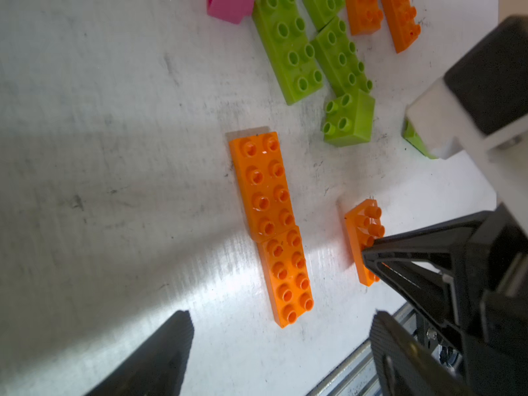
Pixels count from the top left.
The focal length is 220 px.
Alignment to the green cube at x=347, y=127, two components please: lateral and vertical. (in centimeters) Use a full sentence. Lining up the fingers on the green cube at x=347, y=127 means moving them 4.7 centimeters to the right and 5.9 centimeters up.
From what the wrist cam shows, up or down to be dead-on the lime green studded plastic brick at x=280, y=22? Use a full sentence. For the jaws to point directly at the lime green studded plastic brick at x=280, y=22, the camera frame direction is up.
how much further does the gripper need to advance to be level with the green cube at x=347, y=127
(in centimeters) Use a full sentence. The axial distance from the jaws to the green cube at x=347, y=127 is 9.8 centimeters.
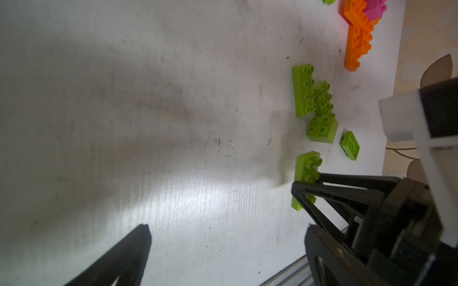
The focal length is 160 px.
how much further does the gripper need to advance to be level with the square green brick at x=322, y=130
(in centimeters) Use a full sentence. The axial distance from the jaws to the square green brick at x=322, y=130 is 15.0 centimeters.
